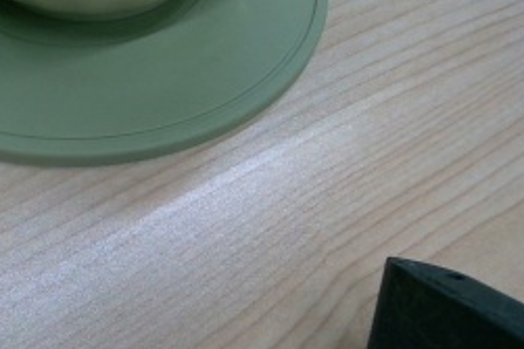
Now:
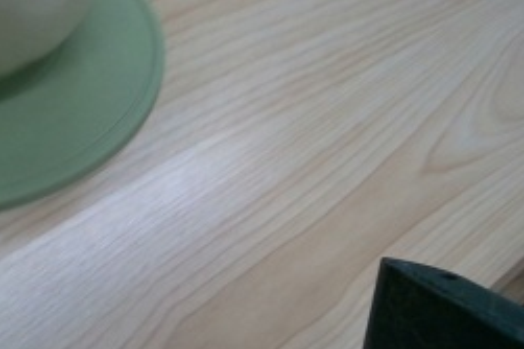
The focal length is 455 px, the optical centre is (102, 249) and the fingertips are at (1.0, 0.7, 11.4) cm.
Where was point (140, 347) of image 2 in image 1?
[316, 330]
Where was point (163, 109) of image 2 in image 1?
[326, 55]
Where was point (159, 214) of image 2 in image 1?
[330, 174]
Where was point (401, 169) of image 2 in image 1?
out of view
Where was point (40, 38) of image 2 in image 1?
out of view
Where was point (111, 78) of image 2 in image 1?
[267, 16]
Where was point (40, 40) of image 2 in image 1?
out of view
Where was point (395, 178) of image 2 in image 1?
out of view
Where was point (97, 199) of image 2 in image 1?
[254, 153]
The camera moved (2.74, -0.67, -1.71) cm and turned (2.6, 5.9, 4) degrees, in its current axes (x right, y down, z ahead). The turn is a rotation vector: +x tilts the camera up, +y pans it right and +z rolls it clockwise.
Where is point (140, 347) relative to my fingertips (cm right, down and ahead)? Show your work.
Same point in image 1: (316, 330)
Lens distortion: small
Without the rotation = (316, 330) rotated by (-2.6, -5.9, -4) degrees = (268, 335)
Shift in x = 268 - 140 = 128 px
Pixels from centre = 268 - 102 = 166 px
Depth = (focal length * move right - pixels from centre * move ahead) / shift = (455 * 2.74 - 166 * (-1.71)) / 128 = (1246.7 - (-283.86)) / 128 = 1530.56 / 128 = 12.0 cm
Right of the camera = (x - centre x) * depth / focal length = (140 - 102) * 12.0 / 455 = 1.0 cm
Down from the camera = (y - centre y) * depth / focal length = (347 - 249) * 12.0 / 455 = 2.6 cm
From the fingertips = (right, down, depth) - fingertips = (1.0, 2.6, 12.0) - (1.0, 0.7, 11.4) = (0.0, 1.9, 0.6) cm
Would closing now pinch that exact spot? no
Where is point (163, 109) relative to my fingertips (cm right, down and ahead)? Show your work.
Same point in image 1: (326, 55)
Lens distortion: small
Without the rotation = (326, 55) rotated by (-2.6, -5.9, -4) degrees = (255, 74)
Shift in x = 255 - 163 = 92 px
Pixels from centre = 255 - 102 = 153 px
Depth = (focal length * move right - pixels from centre * move ahead) / shift = (455 * 2.74 - 153 * (-1.71)) / 92 = (1246.7 - (-261.63)) / 92 = 1508.33 / 92 = 16.4 cm
Right of the camera = (x - centre x) * depth / focal length = (163 - 102) * 16.4 / 455 = 2.2 cm
Down from the camera = (y - centre y) * depth / focal length = (109 - 249) * 16.4 / 455 = -5.0 cm
From the fingertips = (right, down, depth) - fingertips = (2.2, -5.0, 16.4) - (1.0, 0.7, 11.4) = (1.2, -5.7, 5.0) cm
Would closing now pinch that exact spot? no
